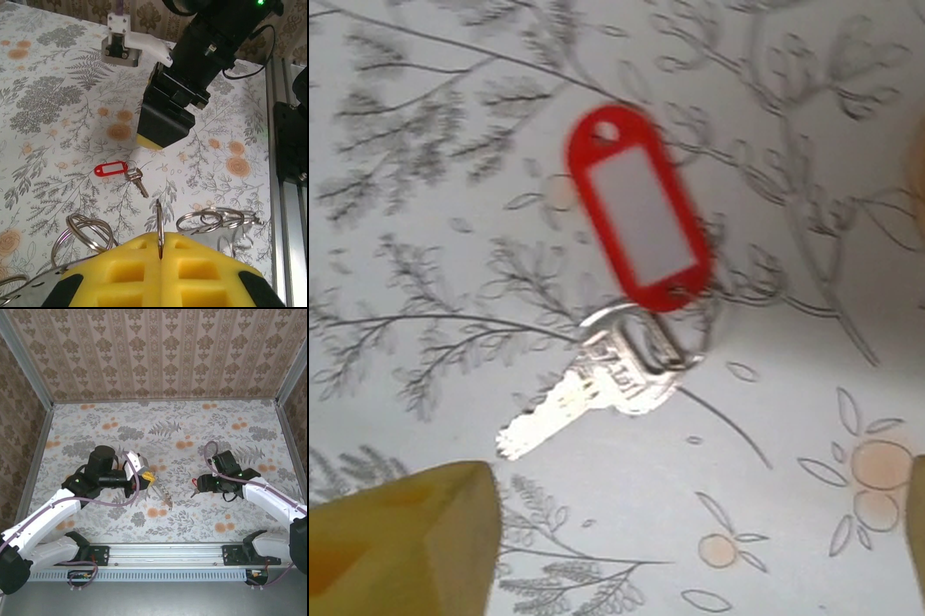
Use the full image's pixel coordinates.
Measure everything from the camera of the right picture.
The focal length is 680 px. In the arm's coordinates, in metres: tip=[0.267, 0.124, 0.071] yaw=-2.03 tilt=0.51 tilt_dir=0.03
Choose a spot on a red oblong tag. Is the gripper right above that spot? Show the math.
Red oblong tag: at (637, 199)
Where the gripper would land: (767, 394)
Offset right in the image ≈ -0.028 m
Offset up in the image ≈ 0.044 m
Image right, in the arm's axes = (cos(yaw), sin(yaw)) = (cos(-2.03), sin(-2.03)) = (-0.443, -0.896)
Image up, in the arm's axes = (-sin(yaw), cos(yaw)) = (0.896, -0.443)
Move = offset right × image right + offset up × image up = -0.028 × (-0.443, -0.896) + 0.044 × (0.896, -0.443) = (0.052, 0.006) m
Target = tip + move = (0.267, 0.124) + (0.052, 0.006) = (0.319, 0.130) m
Distance to move = √(0.052² + 0.006²) = 0.052 m
Lined up (within 0.02 m)? 0.052 ≥ 0.02, so no
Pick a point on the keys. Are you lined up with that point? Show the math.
Keys: at (602, 384)
Where the gripper would land: (767, 394)
Offset right in the image ≈ -0.039 m
Offset up in the image ≈ 0.001 m
Image right, in the arm's axes = (cos(yaw), sin(yaw)) = (cos(-2.03), sin(-2.03)) = (-0.443, -0.896)
Image up, in the arm's axes = (-sin(yaw), cos(yaw)) = (0.896, -0.443)
Move = offset right × image right + offset up × image up = -0.039 × (-0.443, -0.896) + 0.001 × (0.896, -0.443) = (0.018, 0.035) m
Target = tip + move = (0.267, 0.124) + (0.018, 0.035) = (0.285, 0.159) m
Distance to move = √(0.018² + 0.035²) = 0.039 m
Lined up (within 0.02 m)? 0.039 ≥ 0.02, so no
